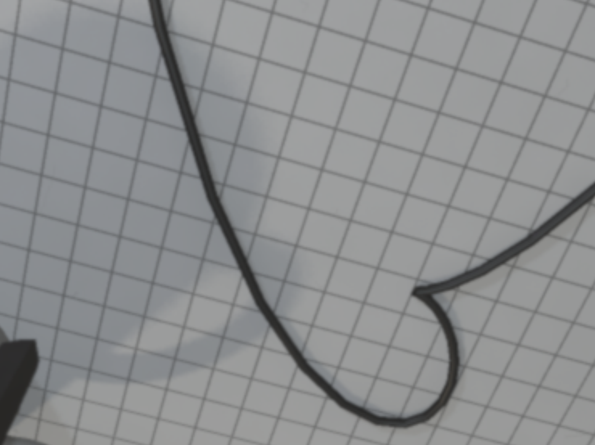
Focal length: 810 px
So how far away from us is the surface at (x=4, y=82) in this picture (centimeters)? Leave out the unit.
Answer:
22.1
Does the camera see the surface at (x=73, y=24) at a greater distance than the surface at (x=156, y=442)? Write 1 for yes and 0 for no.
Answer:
0
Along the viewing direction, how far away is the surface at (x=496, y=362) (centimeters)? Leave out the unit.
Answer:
25.7
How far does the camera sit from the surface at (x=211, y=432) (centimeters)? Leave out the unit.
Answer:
27.3
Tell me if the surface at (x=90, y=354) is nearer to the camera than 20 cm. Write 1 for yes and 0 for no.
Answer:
0
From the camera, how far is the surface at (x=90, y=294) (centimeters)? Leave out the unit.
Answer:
25.0
